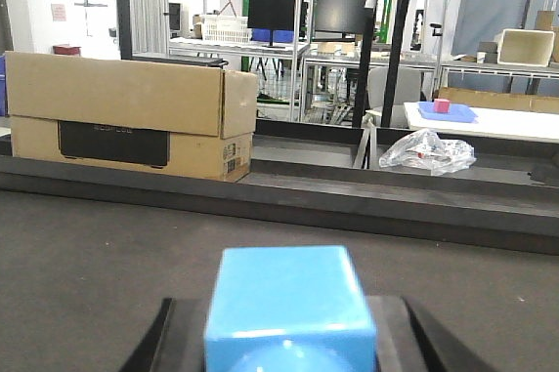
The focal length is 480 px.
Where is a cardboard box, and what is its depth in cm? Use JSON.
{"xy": [131, 115], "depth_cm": 95.6}
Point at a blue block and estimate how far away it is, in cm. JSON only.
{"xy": [289, 337], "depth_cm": 8.4}
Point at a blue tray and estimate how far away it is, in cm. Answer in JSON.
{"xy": [460, 112], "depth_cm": 208.3}
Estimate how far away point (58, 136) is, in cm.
99.8
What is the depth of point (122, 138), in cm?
97.5
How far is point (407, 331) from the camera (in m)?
0.10
